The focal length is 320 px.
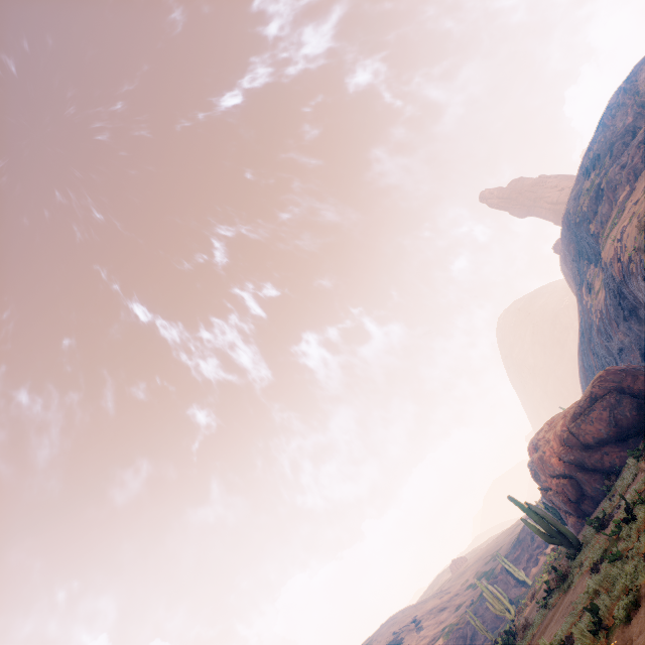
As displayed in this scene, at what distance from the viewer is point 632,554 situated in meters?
6.25

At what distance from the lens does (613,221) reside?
40.0 meters

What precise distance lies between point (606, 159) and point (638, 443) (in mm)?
51109

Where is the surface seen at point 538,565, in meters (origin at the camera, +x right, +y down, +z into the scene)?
(32.55, 36.65, 48.56)

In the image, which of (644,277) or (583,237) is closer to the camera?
(644,277)

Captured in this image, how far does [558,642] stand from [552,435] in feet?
59.5

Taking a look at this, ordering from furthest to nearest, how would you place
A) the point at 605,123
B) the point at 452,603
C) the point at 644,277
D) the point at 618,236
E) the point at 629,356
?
1. the point at 452,603
2. the point at 605,123
3. the point at 629,356
4. the point at 618,236
5. the point at 644,277

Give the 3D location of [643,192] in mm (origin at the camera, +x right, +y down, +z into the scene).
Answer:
(32845, -13252, 33000)

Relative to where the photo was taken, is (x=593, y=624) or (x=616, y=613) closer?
(x=616, y=613)

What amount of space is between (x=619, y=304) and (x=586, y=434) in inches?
929

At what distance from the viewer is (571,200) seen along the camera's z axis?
206 ft

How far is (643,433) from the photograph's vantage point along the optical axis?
18.4 metres

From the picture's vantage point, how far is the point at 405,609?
69562 mm

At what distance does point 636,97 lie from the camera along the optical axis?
4619 centimetres

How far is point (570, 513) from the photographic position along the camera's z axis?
21.5 m

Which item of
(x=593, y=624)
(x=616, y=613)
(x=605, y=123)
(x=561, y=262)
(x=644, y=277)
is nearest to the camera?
(x=616, y=613)

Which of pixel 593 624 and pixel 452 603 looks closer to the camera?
pixel 593 624

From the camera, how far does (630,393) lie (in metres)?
19.2

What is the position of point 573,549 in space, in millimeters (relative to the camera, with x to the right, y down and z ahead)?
(10136, 9161, 13000)

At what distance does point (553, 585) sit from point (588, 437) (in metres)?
11.4

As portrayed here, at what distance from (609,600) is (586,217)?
63.0m

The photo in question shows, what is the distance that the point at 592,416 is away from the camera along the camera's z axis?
20.0m

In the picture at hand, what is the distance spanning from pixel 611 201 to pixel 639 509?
5247 centimetres
